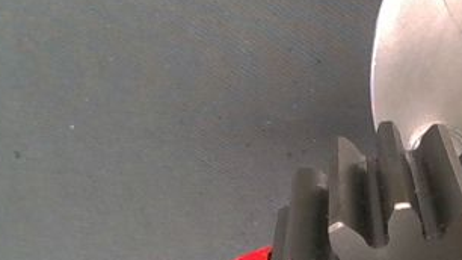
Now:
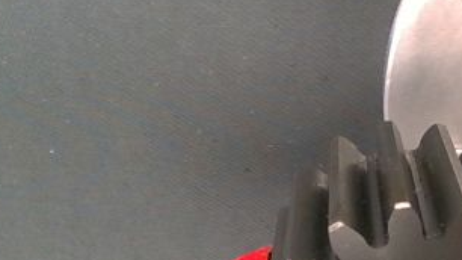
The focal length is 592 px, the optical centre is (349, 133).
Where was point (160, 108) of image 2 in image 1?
[170, 87]
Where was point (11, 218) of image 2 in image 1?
[34, 188]
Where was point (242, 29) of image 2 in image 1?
[244, 17]
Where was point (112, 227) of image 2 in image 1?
[125, 196]
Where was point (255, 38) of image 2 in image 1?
[256, 25]
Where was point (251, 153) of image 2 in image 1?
[251, 129]
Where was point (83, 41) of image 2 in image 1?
[102, 27]
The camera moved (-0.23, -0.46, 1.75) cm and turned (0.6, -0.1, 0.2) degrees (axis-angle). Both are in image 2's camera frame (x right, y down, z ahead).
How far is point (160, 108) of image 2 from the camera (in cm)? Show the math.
Same point in image 1: (170, 87)
Lens distortion: small
With the camera's turn undone = (170, 87) rotated by (-0.6, 0.1, -0.2) degrees = (171, 94)
Shift in y = 94 - 108 = -14 px
Pixels from centre = 94 - 133 = -39 px
Depth = (focal length · move down - pixels from centre · move ahead) / shift = (592 · (-0.46) - (-39) · 1.75) / (-14) = (-272.32 - (-68.25)) / (-14) = -204.07 / (-14) = 14.6 cm
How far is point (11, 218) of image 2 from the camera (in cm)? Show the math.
Same point in image 1: (34, 188)
Lens distortion: small
With the camera's turn undone = (34, 188) rotated by (-0.6, 0.1, -0.2) degrees = (35, 195)
Shift in x = 35 - 11 = 24 px
Pixels from centre = 35 - 349 = -314 px
Depth = (focal length · move right - pixels from centre · move ahead) / shift = (592 · (-0.23) - (-314) · 1.75) / 24 = (-136.16 - (-549.5)) / 24 = 413.34 / 24 = 17.2 cm
